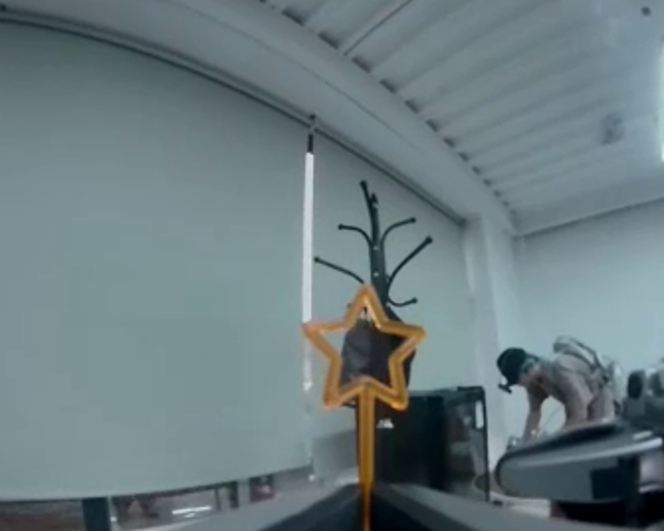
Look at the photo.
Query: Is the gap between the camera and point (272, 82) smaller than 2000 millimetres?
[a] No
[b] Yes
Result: b
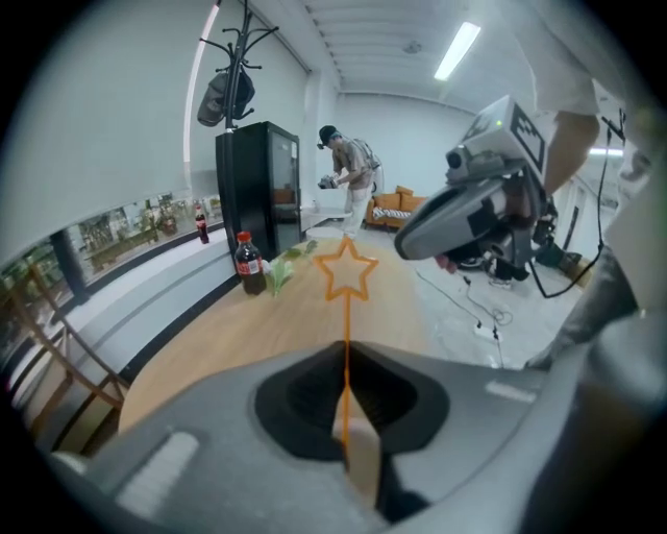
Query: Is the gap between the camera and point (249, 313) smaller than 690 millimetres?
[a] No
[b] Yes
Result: b
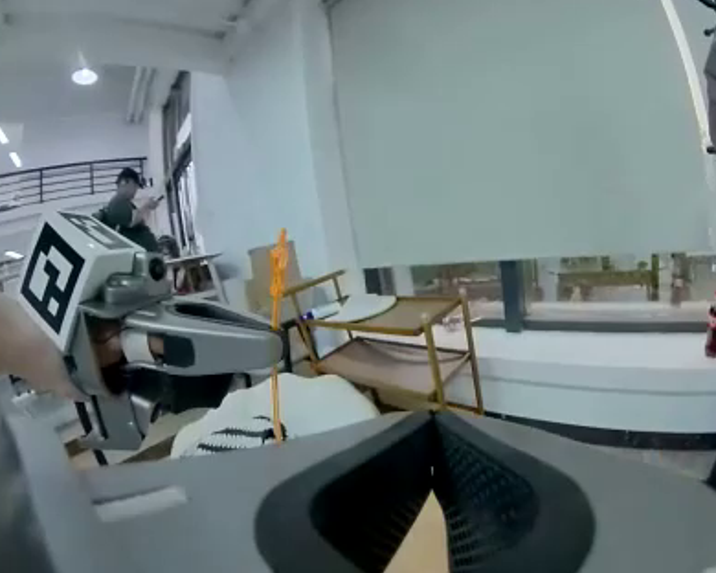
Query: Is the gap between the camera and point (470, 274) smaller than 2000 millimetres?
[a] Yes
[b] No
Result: a
